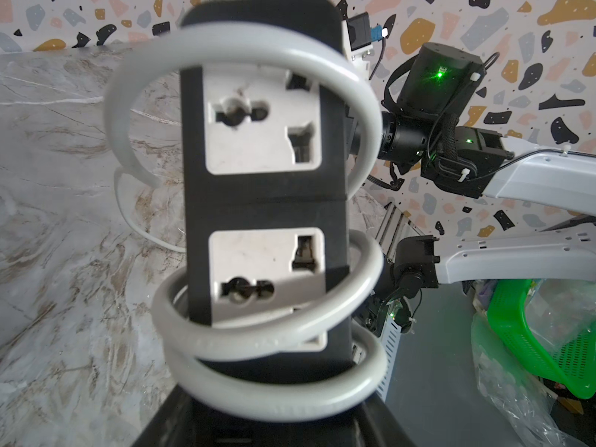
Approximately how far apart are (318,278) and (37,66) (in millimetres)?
622

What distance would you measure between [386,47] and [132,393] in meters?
0.773

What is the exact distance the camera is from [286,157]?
6.7 cm

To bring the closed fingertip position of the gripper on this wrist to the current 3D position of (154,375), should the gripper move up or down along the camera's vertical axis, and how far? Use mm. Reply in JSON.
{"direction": "down", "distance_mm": 120}

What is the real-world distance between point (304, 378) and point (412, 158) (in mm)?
340

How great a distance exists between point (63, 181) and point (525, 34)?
828mm

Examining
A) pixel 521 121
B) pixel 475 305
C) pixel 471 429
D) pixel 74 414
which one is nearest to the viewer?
pixel 74 414

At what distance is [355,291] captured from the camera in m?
0.066

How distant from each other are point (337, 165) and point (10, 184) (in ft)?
1.486

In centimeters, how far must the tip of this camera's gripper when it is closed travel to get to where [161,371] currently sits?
28.1

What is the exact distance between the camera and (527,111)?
57.7cm

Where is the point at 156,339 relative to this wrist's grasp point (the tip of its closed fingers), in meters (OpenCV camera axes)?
(-0.174, 0.087, 0.210)

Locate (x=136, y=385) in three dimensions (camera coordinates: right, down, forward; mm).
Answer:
(-190, 178, 271)

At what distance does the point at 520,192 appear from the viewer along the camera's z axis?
13.37 inches

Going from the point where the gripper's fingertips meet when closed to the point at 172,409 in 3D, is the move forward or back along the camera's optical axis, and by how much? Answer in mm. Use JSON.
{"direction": "back", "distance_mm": 28}

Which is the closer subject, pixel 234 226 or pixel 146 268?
pixel 234 226

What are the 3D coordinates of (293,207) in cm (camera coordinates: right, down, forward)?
(-0.2, -0.4, 6.7)

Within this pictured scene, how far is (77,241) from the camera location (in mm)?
307

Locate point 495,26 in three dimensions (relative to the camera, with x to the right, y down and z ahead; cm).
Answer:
(37.4, -35.4, 53.2)

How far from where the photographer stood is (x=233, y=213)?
0.066m

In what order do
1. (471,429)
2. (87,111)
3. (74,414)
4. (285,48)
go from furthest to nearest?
(471,429)
(87,111)
(74,414)
(285,48)

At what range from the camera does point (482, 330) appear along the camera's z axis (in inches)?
26.56

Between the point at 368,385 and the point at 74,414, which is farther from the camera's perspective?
the point at 74,414

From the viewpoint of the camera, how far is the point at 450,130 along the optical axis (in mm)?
319

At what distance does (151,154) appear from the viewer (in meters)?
0.433

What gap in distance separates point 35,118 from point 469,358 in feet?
3.133

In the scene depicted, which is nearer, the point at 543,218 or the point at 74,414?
the point at 74,414
